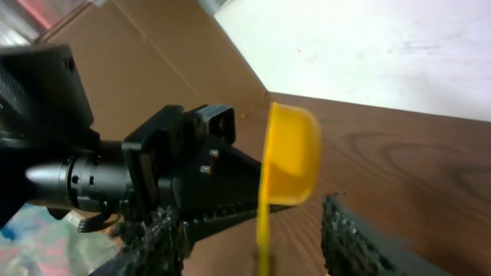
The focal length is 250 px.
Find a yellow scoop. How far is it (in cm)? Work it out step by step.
Position in the image: (284, 187)
Opposite edges: (260, 188), (309, 195)
Apparent size = √((309 − 260)² + (195 − 188)²) = 49 px
Real size ≈ 2.5 cm
Depth = focal length × real size / apparent size = 250 × 2.5 / 49 = 12.8 cm
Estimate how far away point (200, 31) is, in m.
0.855
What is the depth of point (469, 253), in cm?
28.4
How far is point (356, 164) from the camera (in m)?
0.474
